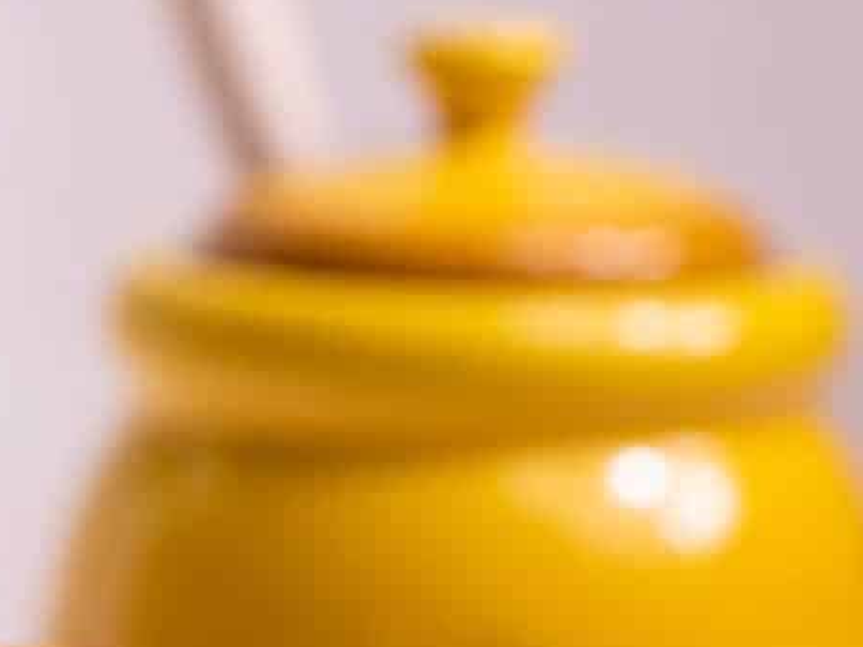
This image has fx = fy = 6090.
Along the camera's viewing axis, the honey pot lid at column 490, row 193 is 86.2 centimetres out.
